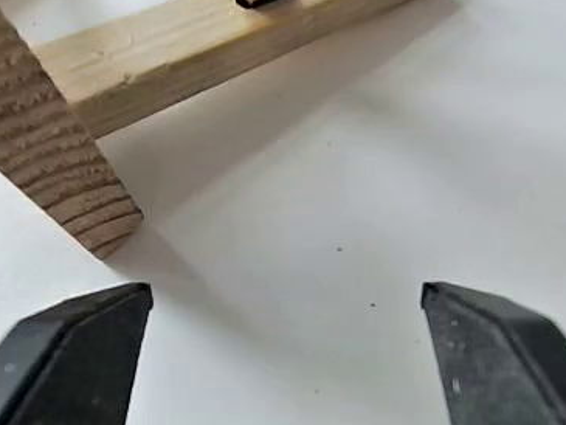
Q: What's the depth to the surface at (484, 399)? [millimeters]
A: 69 millimeters.
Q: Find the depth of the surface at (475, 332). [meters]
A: 0.073 meters.
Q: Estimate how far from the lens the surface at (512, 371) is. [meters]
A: 0.061 meters.
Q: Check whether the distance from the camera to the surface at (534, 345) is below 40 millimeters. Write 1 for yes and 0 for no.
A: 0
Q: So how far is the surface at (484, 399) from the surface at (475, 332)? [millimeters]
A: 10 millimeters.
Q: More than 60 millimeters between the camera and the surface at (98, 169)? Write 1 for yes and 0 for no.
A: 1
